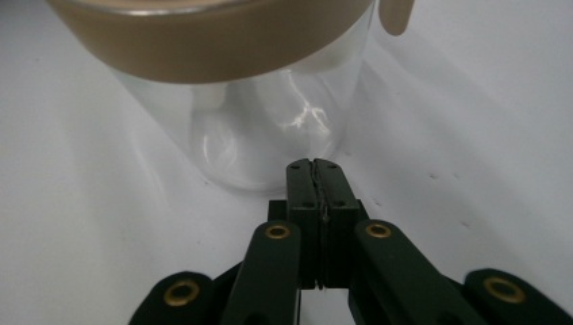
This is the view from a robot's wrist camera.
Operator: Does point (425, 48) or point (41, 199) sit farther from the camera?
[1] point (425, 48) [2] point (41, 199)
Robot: [1]
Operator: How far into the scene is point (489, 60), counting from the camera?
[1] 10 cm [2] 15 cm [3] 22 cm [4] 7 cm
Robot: [2]
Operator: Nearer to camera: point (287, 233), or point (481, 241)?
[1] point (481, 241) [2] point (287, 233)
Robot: [2]
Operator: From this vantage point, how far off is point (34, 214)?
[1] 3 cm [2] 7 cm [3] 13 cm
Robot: [3]
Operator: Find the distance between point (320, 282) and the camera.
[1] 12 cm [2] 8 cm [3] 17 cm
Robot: [2]
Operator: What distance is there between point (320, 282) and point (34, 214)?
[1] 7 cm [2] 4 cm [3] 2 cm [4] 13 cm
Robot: [4]
